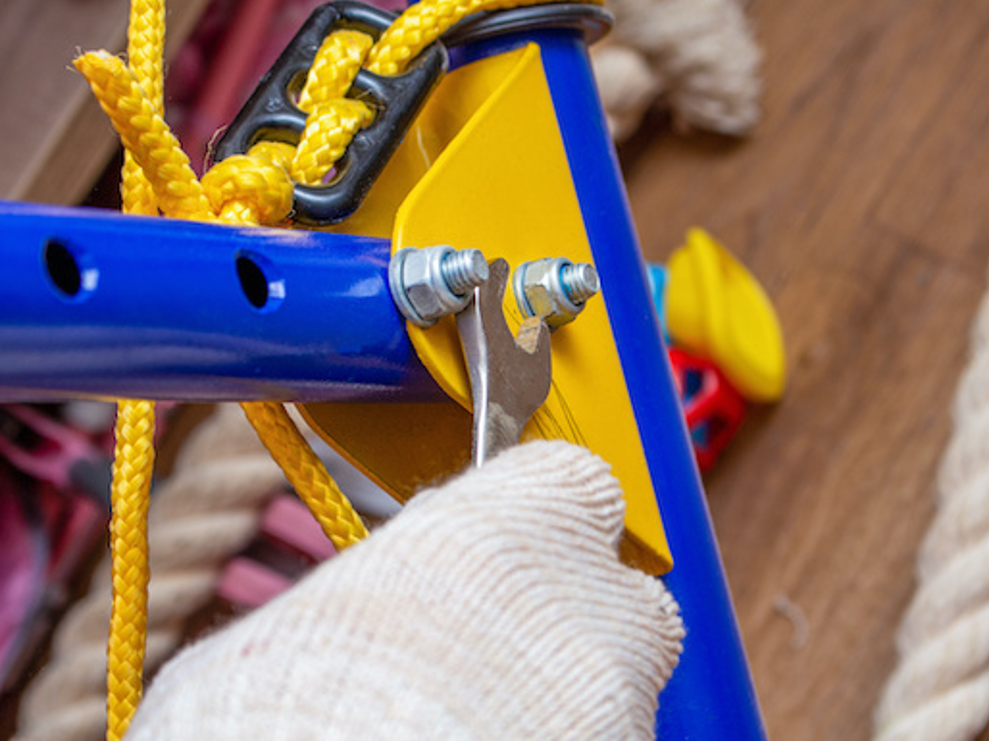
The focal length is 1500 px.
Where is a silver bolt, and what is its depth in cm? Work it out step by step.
Position in the image: (435, 281)
Endpoints: (393, 293), (487, 266)
Apparent size = sqrt((487 - 393)^2 + (293 - 266)^2) = 98 px
Real size: about 2.5 cm
Distance from the camera = focal length * real size / apparent size = 1500 * 2.5 / 98 = 38.3 cm
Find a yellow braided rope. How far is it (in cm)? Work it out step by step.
Position in the image: (306, 472)
Endpoints: (254, 403), (355, 541)
Apparent size = sqrt((355 - 254)^2 + (541 - 403)^2) = 171 px
Real size: about 4.7 cm
Distance from the camera = focal length * real size / apparent size = 1500 * 4.7 / 171 = 41.2 cm
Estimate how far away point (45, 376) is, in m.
0.330
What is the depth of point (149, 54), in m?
0.423
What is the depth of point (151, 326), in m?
0.339
